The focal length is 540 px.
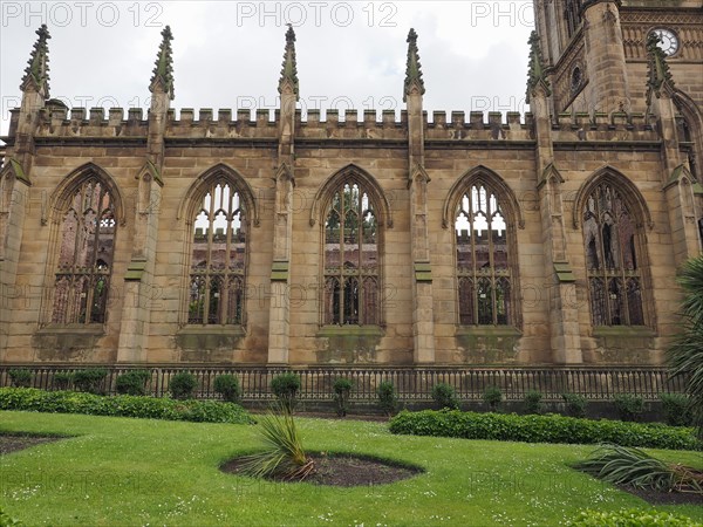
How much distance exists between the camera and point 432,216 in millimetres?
21547

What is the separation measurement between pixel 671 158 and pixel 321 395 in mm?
16748

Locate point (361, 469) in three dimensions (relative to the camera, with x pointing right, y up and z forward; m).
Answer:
(0.17, -3.53, 9.24)

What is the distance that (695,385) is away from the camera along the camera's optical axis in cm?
880

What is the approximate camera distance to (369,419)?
53.4 feet

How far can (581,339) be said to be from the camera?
20.4 meters

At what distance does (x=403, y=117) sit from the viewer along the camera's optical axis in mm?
22344

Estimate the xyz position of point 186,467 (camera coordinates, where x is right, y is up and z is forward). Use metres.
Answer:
(-2.62, -3.26, 8.59)

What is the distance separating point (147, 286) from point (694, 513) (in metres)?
17.9

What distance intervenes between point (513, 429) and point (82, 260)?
21.3 meters

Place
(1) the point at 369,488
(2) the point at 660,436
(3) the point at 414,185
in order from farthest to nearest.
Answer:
(3) the point at 414,185, (2) the point at 660,436, (1) the point at 369,488

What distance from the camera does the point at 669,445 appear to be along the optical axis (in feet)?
40.7

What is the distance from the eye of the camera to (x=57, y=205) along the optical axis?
847 inches

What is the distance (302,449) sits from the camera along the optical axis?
9.24m

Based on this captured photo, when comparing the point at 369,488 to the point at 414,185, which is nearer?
the point at 369,488

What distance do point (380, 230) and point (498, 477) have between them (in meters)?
14.0

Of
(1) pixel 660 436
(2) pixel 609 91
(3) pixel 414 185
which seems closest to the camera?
(1) pixel 660 436

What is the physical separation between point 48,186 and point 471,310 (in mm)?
18140

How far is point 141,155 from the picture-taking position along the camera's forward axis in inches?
858

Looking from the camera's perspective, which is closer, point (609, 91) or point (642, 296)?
point (642, 296)

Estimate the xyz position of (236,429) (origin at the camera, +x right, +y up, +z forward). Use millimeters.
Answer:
(-2616, -3757, 12219)

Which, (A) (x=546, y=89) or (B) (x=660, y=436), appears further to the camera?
(A) (x=546, y=89)

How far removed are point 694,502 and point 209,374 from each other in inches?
568
